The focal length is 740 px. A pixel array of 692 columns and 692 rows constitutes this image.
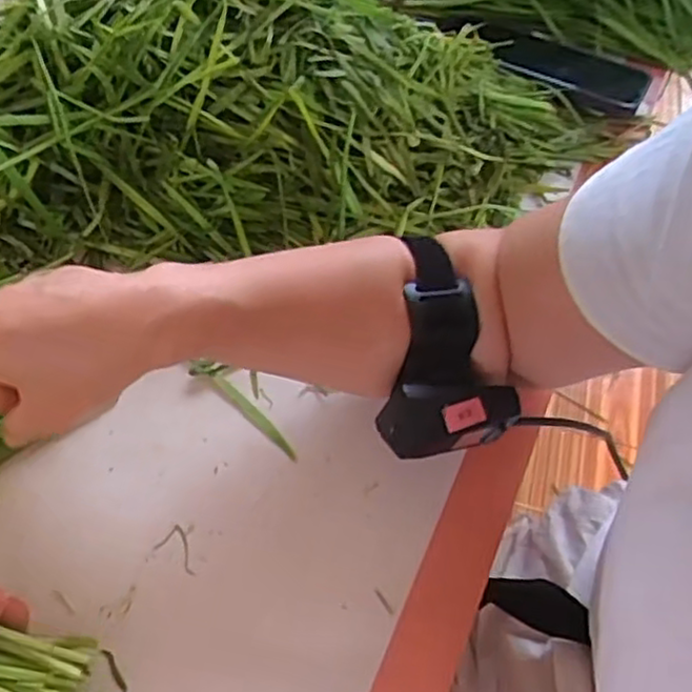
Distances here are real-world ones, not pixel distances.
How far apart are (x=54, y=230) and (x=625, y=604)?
1.327ft

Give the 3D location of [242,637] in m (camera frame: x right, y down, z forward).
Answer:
(-0.052, 0.145, 0.369)

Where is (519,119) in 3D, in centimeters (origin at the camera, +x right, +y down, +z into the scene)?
(12.4, -16.6, 54.7)

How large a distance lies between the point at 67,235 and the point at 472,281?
28.5cm

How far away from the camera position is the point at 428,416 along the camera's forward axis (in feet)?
1.21

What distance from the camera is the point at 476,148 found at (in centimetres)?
52.9

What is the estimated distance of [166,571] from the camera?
15.15 inches

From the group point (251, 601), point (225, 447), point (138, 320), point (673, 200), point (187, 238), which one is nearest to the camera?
point (673, 200)

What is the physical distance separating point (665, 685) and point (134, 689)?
232 millimetres

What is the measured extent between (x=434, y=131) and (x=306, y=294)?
0.689 ft

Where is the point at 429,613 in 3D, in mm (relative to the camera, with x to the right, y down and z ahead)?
(40, 134, 381)

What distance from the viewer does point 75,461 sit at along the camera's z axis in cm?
41.5

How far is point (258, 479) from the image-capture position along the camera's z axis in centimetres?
41.8

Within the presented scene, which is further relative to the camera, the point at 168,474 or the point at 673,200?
the point at 168,474

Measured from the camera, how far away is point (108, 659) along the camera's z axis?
14.19 inches

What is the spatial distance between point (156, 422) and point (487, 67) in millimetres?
342

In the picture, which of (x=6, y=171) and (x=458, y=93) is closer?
(x=6, y=171)

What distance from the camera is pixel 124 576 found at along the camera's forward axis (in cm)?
38.2

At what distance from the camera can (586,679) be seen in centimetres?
41.0

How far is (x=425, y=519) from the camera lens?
1.333ft

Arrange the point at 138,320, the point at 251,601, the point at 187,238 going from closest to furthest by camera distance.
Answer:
the point at 138,320
the point at 251,601
the point at 187,238

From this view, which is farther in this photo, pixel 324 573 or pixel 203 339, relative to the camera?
pixel 324 573

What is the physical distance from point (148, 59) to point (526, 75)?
27.7 centimetres
